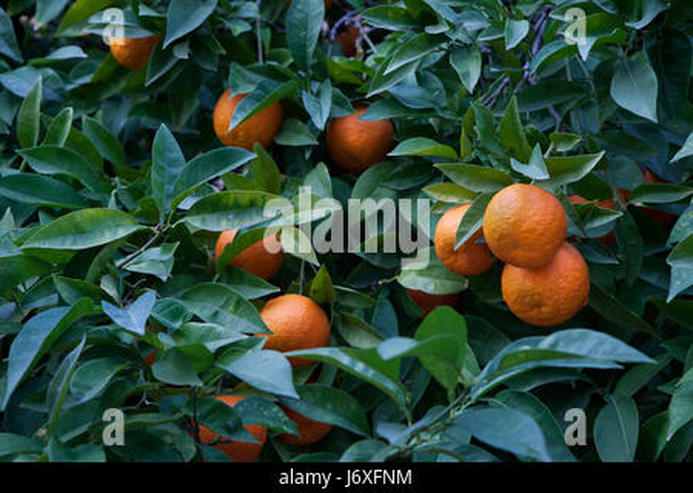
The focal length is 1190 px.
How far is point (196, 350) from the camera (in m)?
0.902
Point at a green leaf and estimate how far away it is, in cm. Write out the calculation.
Pixel: (359, 368)
Endpoints: (287, 353), (405, 390)
Size in pixels = sqrt((405 - 287)**2 + (390 - 353)**2) = 124 px
True size ~ 8.9 cm
Depth = focal length * true size / size in pixels = 1190 * 8.9 / 124 = 85.4 cm
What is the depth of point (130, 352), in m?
0.959
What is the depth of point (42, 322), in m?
0.911
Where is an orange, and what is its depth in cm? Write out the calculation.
Pixel: (547, 288)
Endpoints: (505, 302), (589, 273)
Size in pixels = sqrt((589 - 505)**2 + (302 - 273)**2) = 89 px
True size ~ 7.0 cm
Depth = focal length * true size / size in pixels = 1190 * 7.0 / 89 = 93.6 cm
